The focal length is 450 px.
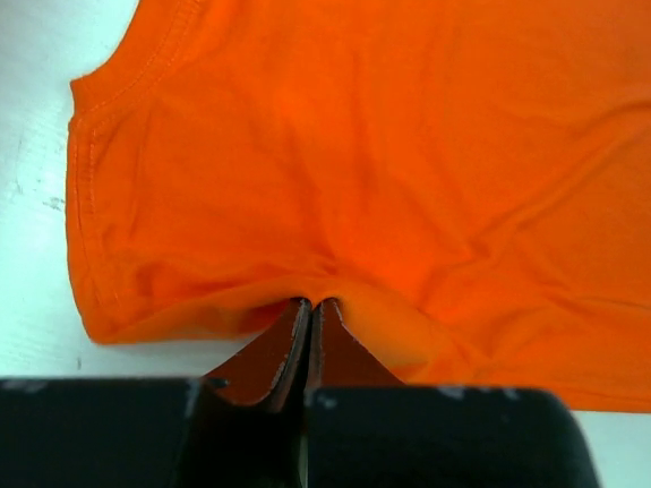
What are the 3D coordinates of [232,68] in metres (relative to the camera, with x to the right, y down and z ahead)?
(-0.054, -0.101, 0.258)

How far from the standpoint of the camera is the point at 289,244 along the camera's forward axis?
0.267 meters

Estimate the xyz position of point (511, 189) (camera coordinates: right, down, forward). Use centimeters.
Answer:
(14.1, -4.1, 33.4)

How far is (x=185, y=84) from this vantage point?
0.811ft

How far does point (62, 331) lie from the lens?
0.723 ft

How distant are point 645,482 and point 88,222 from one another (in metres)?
0.484

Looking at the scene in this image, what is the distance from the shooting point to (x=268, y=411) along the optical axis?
1.84 inches

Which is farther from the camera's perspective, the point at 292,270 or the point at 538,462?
the point at 292,270

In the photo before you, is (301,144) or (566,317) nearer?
(301,144)

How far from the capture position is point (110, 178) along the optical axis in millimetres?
231

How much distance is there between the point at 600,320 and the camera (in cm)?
36.9

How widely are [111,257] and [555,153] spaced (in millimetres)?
333

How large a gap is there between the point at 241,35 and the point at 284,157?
0.246 feet

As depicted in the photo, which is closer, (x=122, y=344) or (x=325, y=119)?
(x=122, y=344)

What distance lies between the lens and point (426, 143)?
30.7 centimetres

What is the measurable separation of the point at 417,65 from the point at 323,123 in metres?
0.087

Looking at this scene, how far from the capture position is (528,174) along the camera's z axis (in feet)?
1.125

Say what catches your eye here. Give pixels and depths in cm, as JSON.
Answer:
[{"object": "cloth", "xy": [426, 142], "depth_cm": 30.7}]
